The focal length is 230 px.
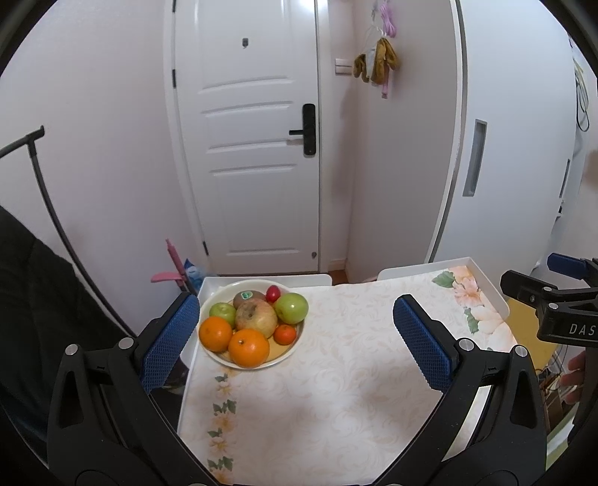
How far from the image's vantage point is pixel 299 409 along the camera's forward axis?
25.9cm

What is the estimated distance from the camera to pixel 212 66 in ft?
2.916

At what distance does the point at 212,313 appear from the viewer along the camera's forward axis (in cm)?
35.9

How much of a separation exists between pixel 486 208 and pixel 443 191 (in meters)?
0.197

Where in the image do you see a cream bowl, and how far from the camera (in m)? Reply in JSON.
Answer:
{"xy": [275, 353], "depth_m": 0.343}

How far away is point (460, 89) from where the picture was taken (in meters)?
0.330

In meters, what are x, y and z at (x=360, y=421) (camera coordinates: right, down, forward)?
(0.090, 0.274, 0.233)

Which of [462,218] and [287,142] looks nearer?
[462,218]

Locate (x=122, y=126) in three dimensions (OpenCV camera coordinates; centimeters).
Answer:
(-69.1, -40.4, 64.5)

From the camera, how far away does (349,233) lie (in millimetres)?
1440

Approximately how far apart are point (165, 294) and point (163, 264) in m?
0.150

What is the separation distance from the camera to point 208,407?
0.250m

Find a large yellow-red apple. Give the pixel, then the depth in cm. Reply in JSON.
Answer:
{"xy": [256, 318], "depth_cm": 33.8}

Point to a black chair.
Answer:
(30, 299)

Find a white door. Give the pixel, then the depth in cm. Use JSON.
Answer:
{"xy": [254, 150], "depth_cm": 114.9}

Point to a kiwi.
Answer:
[247,297]

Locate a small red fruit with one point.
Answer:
(273, 294)

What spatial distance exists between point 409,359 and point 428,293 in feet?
0.586

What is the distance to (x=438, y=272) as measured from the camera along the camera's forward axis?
1.567 feet

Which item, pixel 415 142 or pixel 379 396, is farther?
pixel 415 142

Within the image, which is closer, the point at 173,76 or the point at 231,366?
the point at 231,366

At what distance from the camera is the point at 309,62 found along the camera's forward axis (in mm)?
919

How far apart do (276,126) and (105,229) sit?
0.915 meters
